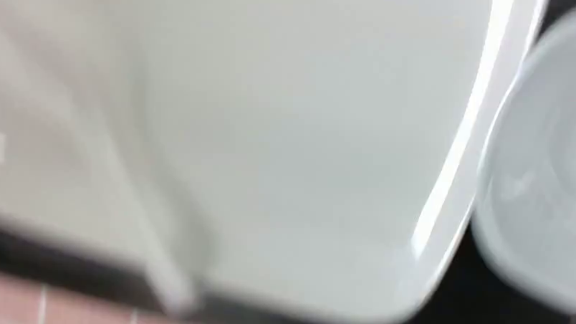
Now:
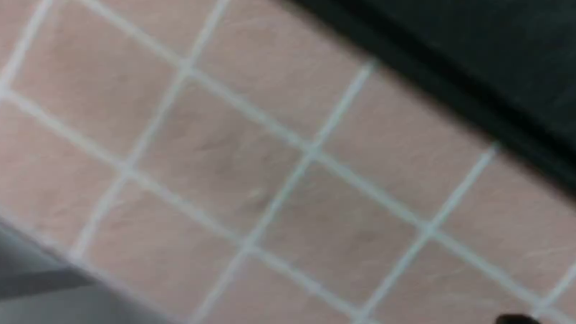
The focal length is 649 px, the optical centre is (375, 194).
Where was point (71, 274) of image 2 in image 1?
out of view
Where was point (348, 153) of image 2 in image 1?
out of view
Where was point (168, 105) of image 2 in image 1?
out of view
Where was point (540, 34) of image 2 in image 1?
out of view
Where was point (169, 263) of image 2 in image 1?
out of view
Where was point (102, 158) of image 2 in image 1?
out of view
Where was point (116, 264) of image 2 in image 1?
out of view
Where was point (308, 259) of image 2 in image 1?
out of view
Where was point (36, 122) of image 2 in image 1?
out of view
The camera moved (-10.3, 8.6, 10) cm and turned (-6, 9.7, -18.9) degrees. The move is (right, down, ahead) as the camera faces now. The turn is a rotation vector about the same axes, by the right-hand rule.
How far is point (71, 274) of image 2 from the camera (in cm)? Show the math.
In image 1: out of view, so can't triangulate
Estimated depth ≈ 23.5 cm
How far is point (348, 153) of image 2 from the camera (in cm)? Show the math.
In image 1: out of view, so can't triangulate
Estimated depth ≈ 21.5 cm
